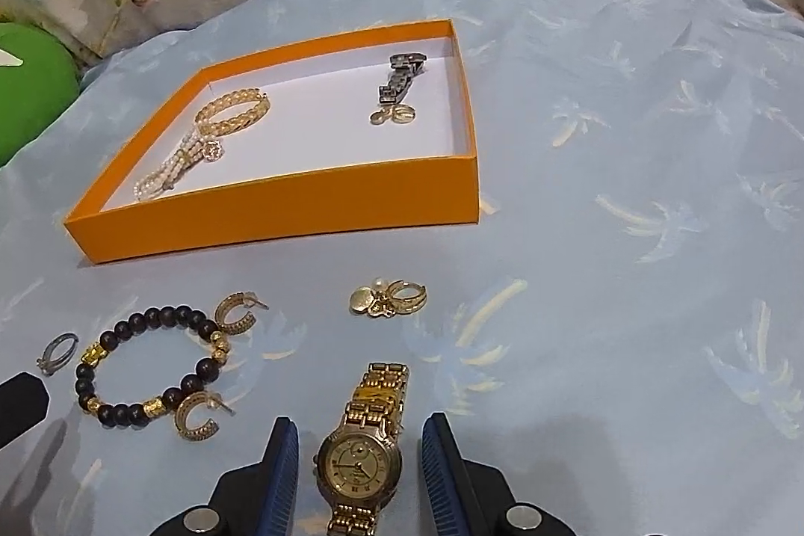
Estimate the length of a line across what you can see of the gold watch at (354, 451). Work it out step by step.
Actual size ≈ 2.2 cm
Endpoints: (320, 449), (400, 454)
Size in the image = √((400 − 320)² + (454 − 449)²) = 80 px
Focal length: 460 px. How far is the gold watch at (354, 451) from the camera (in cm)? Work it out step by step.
Depth = focal length × actual size ÷ size in the image = 460 × 2.2 ÷ 80 = 12.7 cm
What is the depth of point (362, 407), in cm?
12.7
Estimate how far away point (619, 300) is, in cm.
14.3
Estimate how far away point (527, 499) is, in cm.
11.0
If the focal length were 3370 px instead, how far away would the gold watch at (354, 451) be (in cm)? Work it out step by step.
Depth = focal length × actual size ÷ size in the image = 3370 × 2.2 ÷ 80 = 92.7 cm
